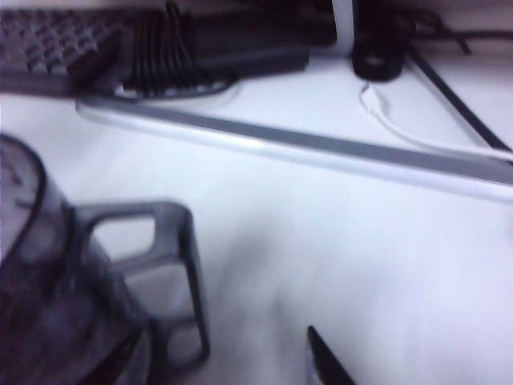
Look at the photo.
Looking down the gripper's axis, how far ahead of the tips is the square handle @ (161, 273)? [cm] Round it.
approx. 7 cm
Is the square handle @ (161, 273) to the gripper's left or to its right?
left
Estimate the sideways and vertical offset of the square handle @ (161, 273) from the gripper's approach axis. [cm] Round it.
4 cm to the left, 4 cm down
